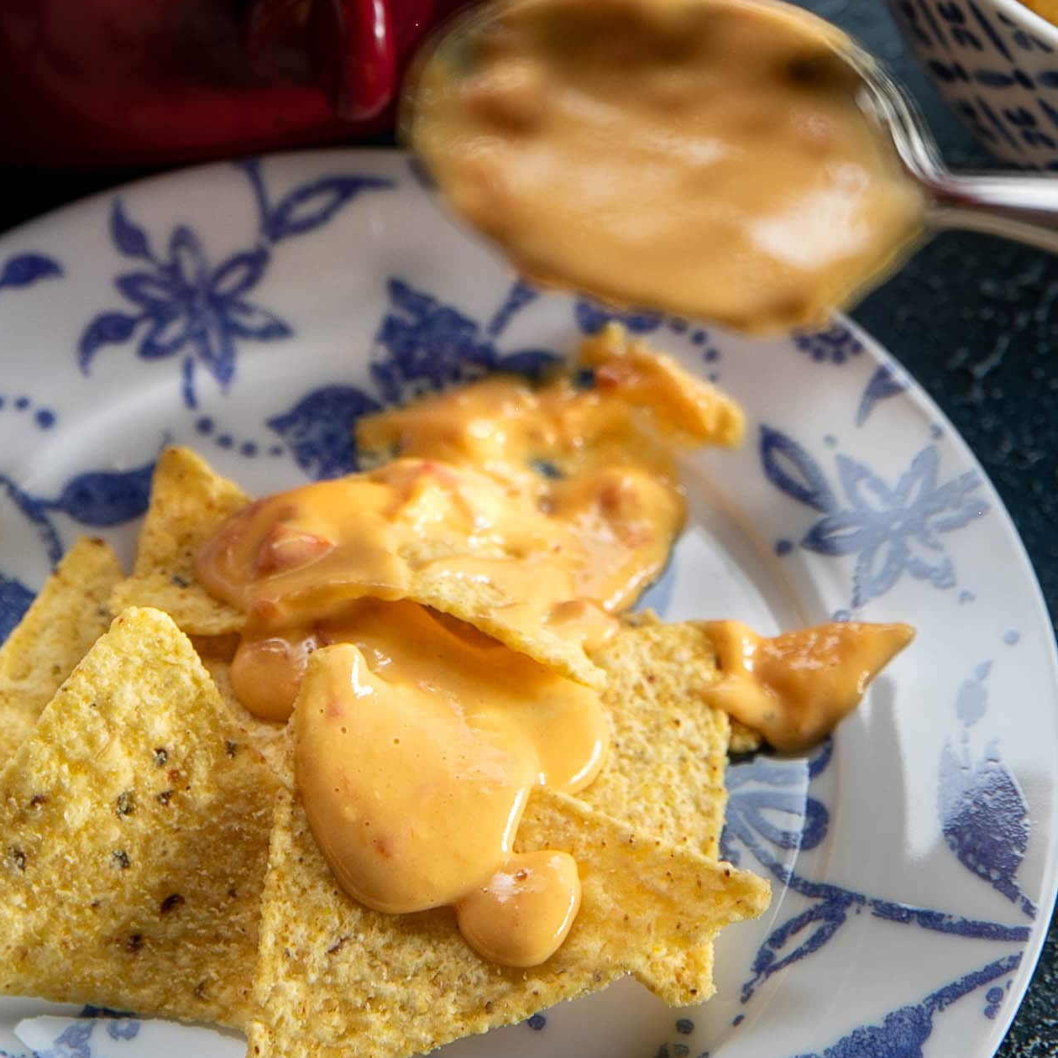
Need the tortilla chip at (440, 979)'s length.
Answer: 7.4 centimetres.
How far is the stack of tortilla chips at (232, 856) from me, looking through this camera?
Answer: 43.2 centimetres.
